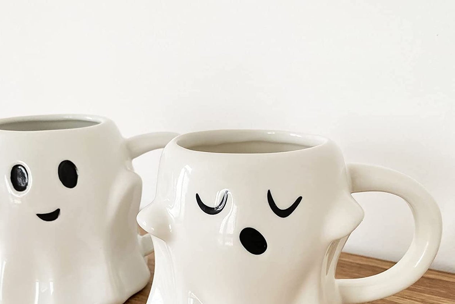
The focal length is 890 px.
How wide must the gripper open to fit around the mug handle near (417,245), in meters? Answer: 0.044
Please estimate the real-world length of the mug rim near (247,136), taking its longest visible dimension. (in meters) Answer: 0.073
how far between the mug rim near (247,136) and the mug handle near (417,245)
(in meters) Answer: 0.092
